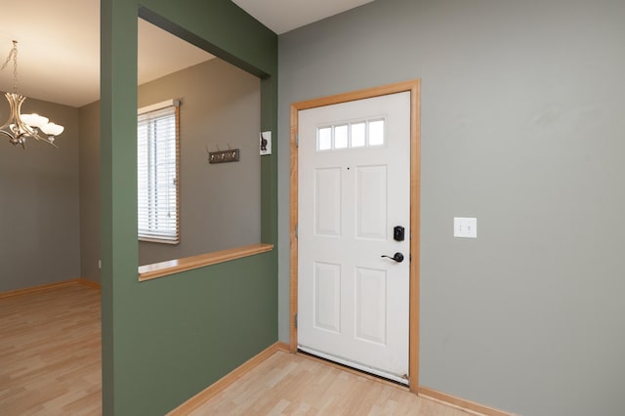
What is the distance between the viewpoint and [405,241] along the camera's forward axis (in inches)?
83.7

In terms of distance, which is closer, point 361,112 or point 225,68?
point 361,112

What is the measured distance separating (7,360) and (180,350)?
191 cm

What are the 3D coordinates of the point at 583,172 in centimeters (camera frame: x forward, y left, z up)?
(163, -147, 19)

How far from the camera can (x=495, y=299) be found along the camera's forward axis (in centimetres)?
185

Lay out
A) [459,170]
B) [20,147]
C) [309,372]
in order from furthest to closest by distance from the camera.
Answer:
1. [20,147]
2. [309,372]
3. [459,170]

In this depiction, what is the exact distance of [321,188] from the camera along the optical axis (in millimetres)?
2484

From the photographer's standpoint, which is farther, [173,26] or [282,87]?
[282,87]

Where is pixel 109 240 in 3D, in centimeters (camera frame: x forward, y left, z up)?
(156, 105, -17)

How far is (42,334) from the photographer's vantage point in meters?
3.07

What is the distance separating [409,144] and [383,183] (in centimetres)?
33

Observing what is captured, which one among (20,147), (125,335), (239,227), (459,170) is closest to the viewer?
(125,335)

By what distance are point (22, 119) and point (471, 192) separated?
3.90 meters

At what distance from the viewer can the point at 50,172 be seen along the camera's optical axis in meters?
4.65

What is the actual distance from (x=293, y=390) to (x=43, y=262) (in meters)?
4.72

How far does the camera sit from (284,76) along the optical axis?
264 centimetres

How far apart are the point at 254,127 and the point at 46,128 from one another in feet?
6.63

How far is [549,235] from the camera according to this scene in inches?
67.3

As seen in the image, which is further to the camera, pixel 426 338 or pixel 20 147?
pixel 20 147

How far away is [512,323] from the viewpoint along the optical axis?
1.80m

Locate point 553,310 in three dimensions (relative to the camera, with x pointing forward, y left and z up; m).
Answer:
(1.70, -1.37, -0.58)

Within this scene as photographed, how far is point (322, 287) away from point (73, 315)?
10.5ft

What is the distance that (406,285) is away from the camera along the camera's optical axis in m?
2.13
